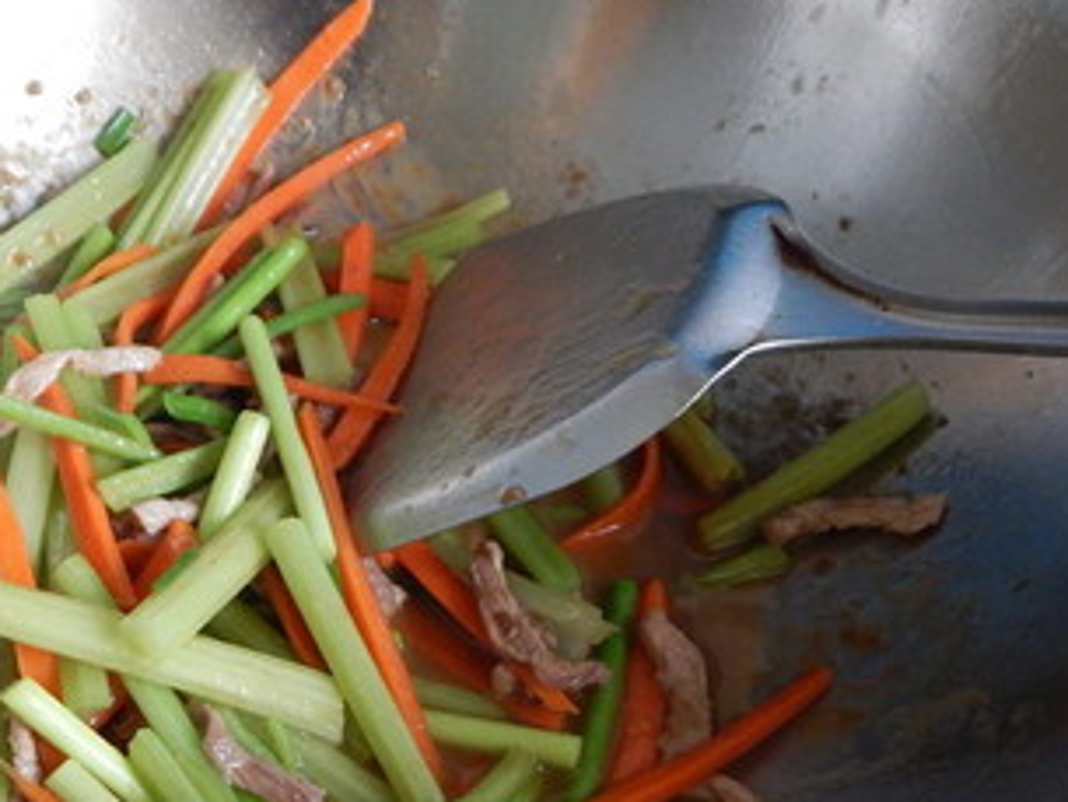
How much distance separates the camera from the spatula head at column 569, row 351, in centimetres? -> 32.4 centimetres
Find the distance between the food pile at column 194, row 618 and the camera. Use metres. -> 0.318 metres
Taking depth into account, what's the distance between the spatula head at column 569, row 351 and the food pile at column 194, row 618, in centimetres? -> 7.2 centimetres
